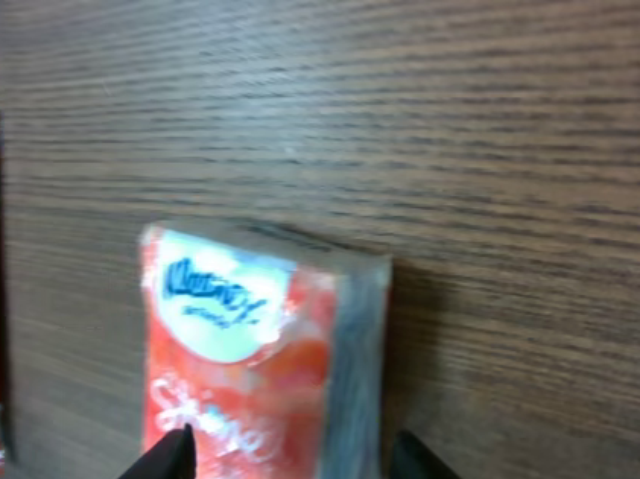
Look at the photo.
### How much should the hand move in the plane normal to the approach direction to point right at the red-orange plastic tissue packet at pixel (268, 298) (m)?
left: 0.004 metres / up: 0.027 metres

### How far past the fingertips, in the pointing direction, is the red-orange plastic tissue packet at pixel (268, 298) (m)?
0.012 metres

